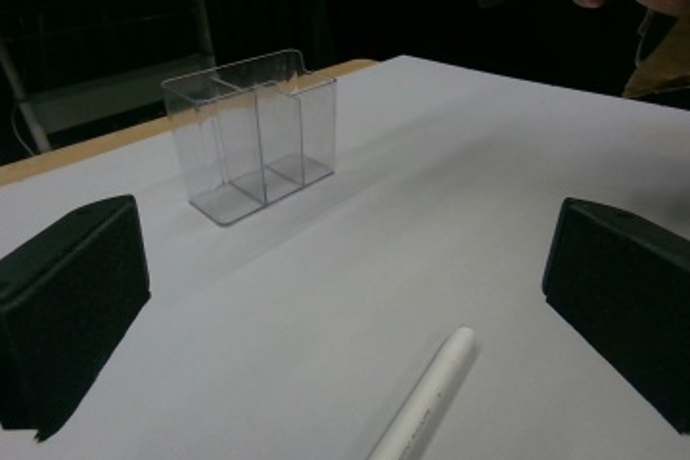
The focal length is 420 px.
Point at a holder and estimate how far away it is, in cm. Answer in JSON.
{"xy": [250, 110], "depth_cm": 29.7}
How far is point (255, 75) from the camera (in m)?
0.35
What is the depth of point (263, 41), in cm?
253.9
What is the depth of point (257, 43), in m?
2.52
